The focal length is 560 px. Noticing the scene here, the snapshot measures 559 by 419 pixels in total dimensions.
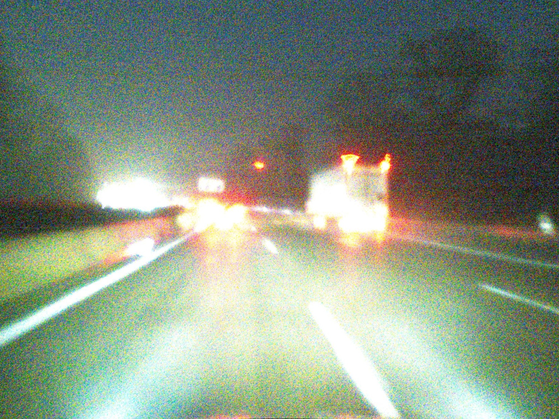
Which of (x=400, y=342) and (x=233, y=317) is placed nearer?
(x=400, y=342)

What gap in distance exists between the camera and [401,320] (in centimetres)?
783

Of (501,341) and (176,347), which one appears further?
(501,341)

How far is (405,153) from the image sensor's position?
32111 mm

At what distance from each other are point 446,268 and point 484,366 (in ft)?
29.5

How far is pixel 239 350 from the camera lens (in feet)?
20.4

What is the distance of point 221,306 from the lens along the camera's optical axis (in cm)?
881

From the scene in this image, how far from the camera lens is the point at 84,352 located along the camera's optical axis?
6.02m

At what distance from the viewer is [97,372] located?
5.28 meters

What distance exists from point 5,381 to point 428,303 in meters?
6.49

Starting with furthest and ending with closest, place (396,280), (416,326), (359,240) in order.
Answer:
(359,240) → (396,280) → (416,326)

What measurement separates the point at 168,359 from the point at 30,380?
1299mm

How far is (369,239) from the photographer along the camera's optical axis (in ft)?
106

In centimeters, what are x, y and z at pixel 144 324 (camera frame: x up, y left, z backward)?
(-144, 177, -740)

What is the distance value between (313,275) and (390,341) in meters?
6.31

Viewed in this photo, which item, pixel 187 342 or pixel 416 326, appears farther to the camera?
pixel 416 326

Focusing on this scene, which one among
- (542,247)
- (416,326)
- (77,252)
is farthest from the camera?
(542,247)

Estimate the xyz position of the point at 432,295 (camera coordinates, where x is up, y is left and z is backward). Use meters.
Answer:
(-1.47, -2.73, -10.05)

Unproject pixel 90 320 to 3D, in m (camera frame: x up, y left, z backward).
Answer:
(-1.43, 2.56, -7.64)

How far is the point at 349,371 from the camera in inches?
212

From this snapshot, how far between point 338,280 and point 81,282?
5.23 m

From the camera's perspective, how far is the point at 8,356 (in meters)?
5.85

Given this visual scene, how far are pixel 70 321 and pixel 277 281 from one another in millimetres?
4942
